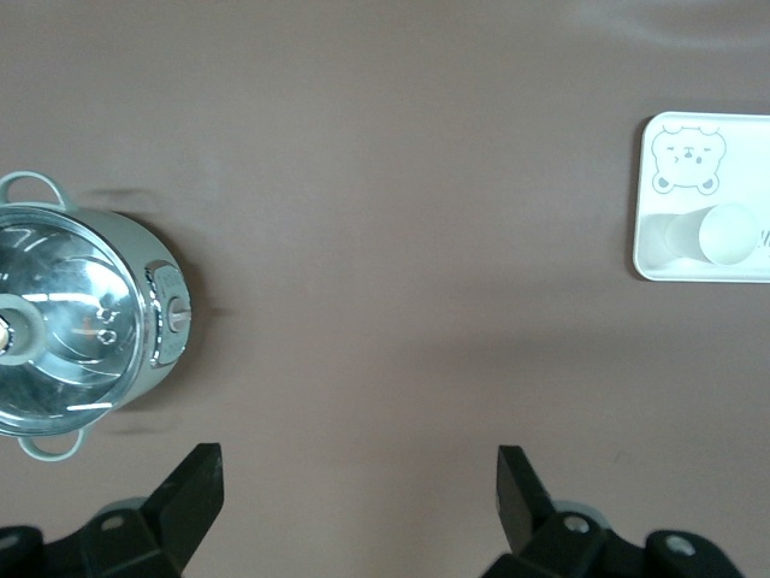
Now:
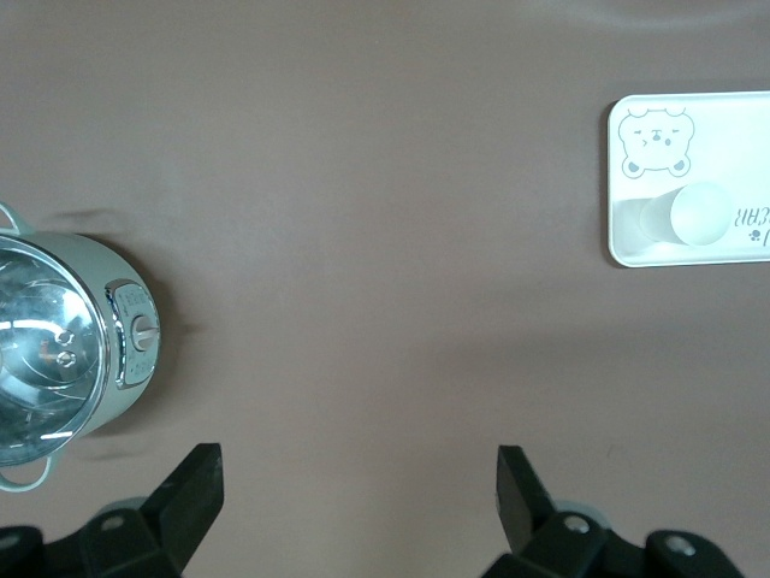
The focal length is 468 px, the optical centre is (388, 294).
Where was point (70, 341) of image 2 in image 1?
[111, 319]
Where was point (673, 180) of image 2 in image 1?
[701, 197]
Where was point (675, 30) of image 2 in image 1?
[716, 49]
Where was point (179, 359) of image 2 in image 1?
[206, 341]
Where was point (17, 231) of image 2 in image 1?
[63, 207]
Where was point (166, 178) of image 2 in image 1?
[204, 162]
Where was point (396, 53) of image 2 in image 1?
[440, 54]
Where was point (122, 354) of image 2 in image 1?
[157, 334]
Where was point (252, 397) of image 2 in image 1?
[274, 383]
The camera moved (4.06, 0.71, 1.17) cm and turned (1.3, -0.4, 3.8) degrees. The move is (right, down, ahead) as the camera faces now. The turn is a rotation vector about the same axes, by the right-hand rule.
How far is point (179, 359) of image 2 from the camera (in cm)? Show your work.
In image 1: (206, 341)
Lens distortion: small
Corrected for the turn = (206, 341) rotated by (-1.3, 0.4, -3.8) degrees = (213, 363)
Parallax in x = 213 − 179 = 34 px
Pixels from centre = 213 − 388 = -175 px
Depth = (focal length × move right − pixels from centre × move ahead) / parallax = (468 × 4.06 − (-175) × 1.17) / 34 = (1900.08 − (-204.75)) / 34 = 2104.83 / 34 = 61.9 cm
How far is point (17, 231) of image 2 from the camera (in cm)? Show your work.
In image 1: (63, 207)
Lens distortion: small
Corrected for the turn = (63, 207) rotated by (-1.3, 0.4, -3.8) degrees = (64, 240)
Parallax in x = 64 − 17 = 47 px
Pixels from centre = 64 − 388 = -324 px
Depth = (focal length × move right − pixels from centre × move ahead) / parallax = (468 × 4.06 − (-324) × 1.17) / 47 = (1900.08 − (-379.08)) / 47 = 2279.16 / 47 = 48.5 cm
